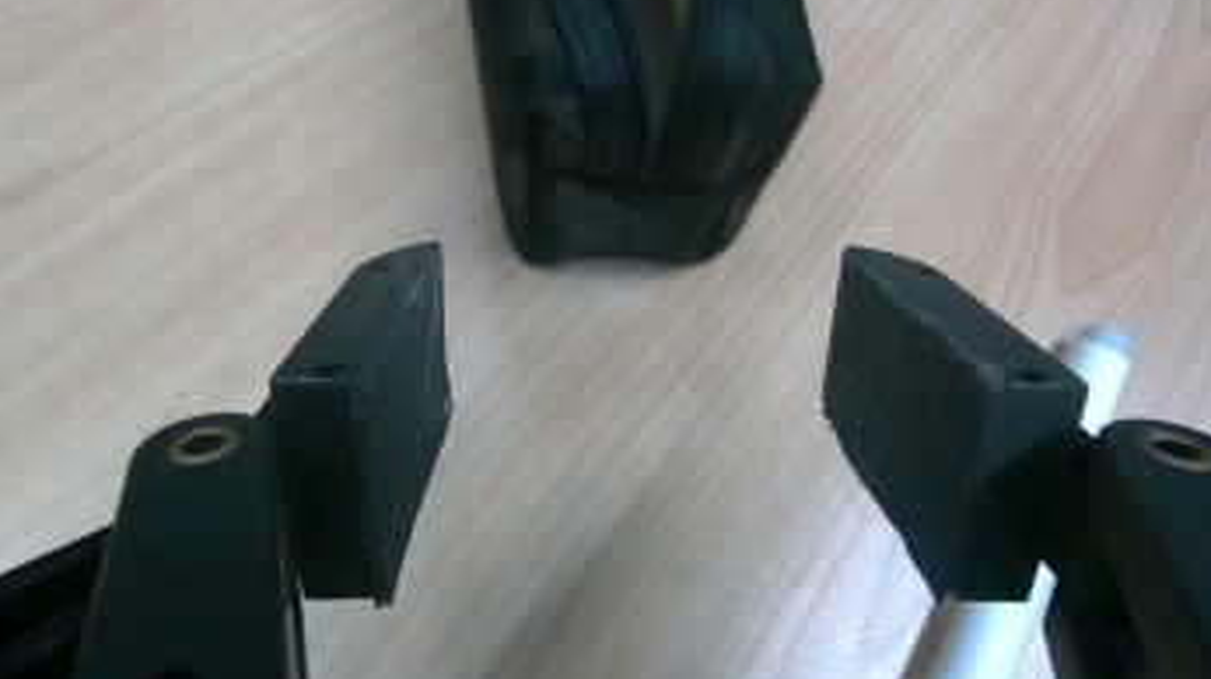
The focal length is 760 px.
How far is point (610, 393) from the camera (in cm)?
17.3
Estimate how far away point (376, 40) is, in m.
0.23
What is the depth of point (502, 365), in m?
0.18
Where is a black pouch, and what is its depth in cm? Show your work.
Pixel: (649, 75)
Endpoints: (481, 61), (817, 61)
Size in pixels = 817 - 481 = 336 px
Real size ≈ 6.7 cm
Distance from the camera = focal length · real size / size in pixels = 760 · 6.7 / 336 = 15.2 cm
